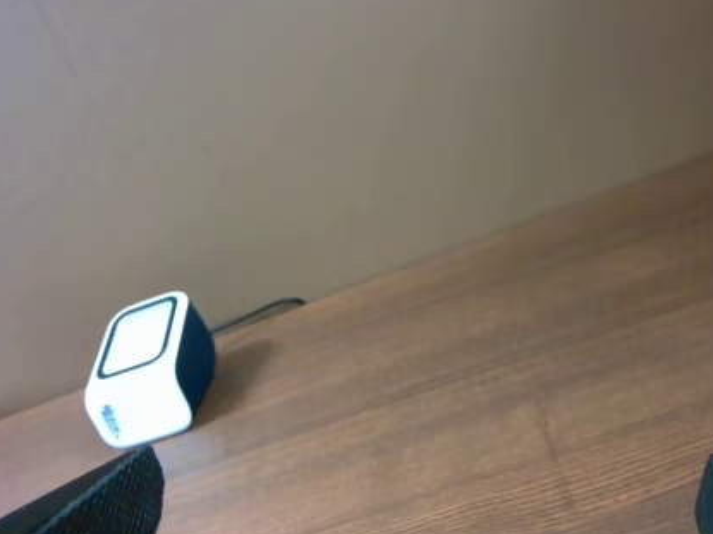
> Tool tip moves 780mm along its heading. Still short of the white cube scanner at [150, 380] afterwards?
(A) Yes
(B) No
B
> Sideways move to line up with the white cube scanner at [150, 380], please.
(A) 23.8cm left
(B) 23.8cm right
A
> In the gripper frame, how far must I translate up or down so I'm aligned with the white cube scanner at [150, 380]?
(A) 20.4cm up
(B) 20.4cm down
B
